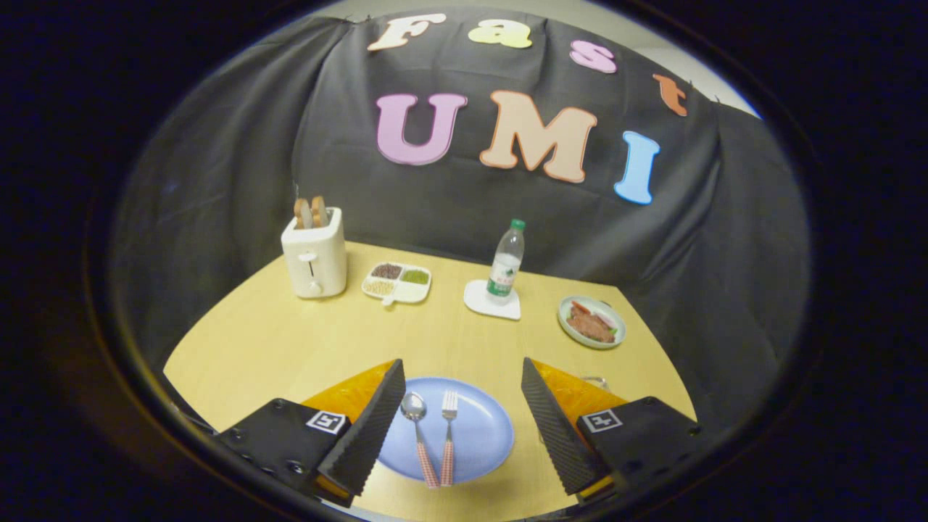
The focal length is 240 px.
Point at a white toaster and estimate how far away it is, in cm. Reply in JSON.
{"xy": [314, 261], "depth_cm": 41.9}
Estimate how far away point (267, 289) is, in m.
0.434
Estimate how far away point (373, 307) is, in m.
0.488
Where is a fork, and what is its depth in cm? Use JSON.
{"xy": [448, 435], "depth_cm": 24.7}
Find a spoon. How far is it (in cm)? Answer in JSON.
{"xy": [417, 428], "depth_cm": 24.8}
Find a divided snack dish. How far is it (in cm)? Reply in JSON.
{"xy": [397, 283], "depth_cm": 56.3}
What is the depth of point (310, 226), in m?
0.447
